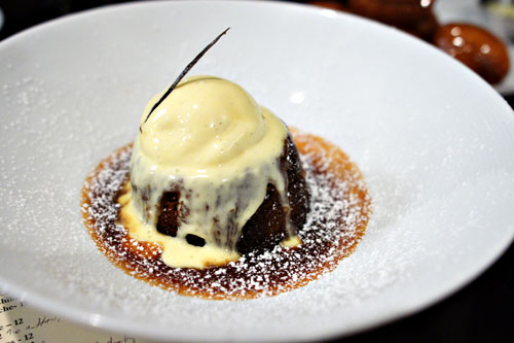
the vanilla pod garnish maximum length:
52 millimeters
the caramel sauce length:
108 millimeters
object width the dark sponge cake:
60 millimeters
